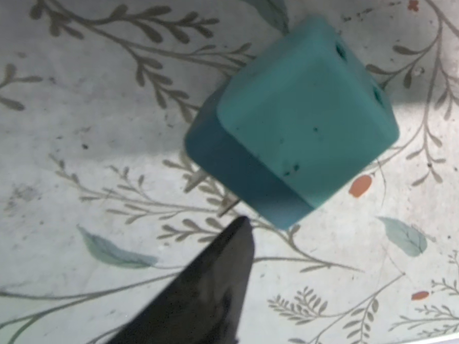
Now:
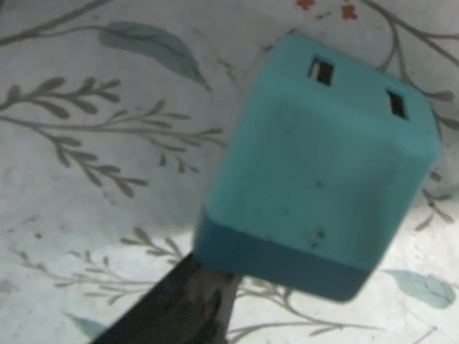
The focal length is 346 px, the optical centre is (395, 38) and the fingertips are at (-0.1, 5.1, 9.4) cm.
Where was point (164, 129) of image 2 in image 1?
[240, 67]
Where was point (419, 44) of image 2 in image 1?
[454, 39]
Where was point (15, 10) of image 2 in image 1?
out of view
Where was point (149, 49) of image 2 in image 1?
[253, 0]
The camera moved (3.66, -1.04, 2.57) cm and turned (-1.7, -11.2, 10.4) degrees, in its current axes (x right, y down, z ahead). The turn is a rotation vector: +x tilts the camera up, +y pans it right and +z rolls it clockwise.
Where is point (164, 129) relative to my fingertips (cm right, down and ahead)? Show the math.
Match in image 1: (240, 67)
Lens distortion: small
With the camera's turn undone = (240, 67) rotated by (1.7, 11.2, -10.4) degrees = (322, 75)
Shift in x = 322 - 164 = 158 px
Pixels from centre = 322 - 395 = -73 px
Depth = (focal length × move right - pixels from centre × move ahead) / shift = (346 × 3.66 - (-73) × 2.57) / 158 = (1266.36 - (-187.61)) / 158 = 1453.97 / 158 = 9.2 cm
Right of the camera = (x - centre x) × depth / focal length = (164 - 395) × 9.2 / 346 = -6.1 cm
Down from the camera = (y - centre y) × depth / focal length = (129 - 38) × 9.2 / 346 = 2.4 cm
Offset = (right, down, depth) - fingertips = (-6.1, 2.4, 9.2) - (-0.1, 5.1, 9.4) = (-6.0, -2.7, -0.2) cm
Is that point where the fingertips would close? no
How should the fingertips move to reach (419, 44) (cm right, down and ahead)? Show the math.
Match in image 1: (454, 39)
Lens distortion: small
With the camera's turn undone = (454, 39) rotated by (1.7, 11.2, -10.4) degrees = (525, 11)
Shift in x = 525 - 419 = 106 px
Pixels from centre = 525 - 395 = 130 px
Depth = (focal length × move right - pixels from centre × move ahead) / shift = (346 × 3.66 - 130 × 2.57) / 106 = (1266.36 - 334.1) / 106 = 932.26 / 106 = 8.8 cm
Right of the camera = (x - centre x) × depth / focal length = (419 - 395) × 8.8 / 346 = 0.6 cm
Down from the camera = (y - centre y) × depth / focal length = (44 - 38) × 8.8 / 346 = 0.2 cm
Offset = (right, down, depth) - fingertips = (0.6, 0.2, 8.8) - (-0.1, 5.1, 9.4) = (0.7, -4.9, -0.6) cm
Is that point where the fingertips would close? no
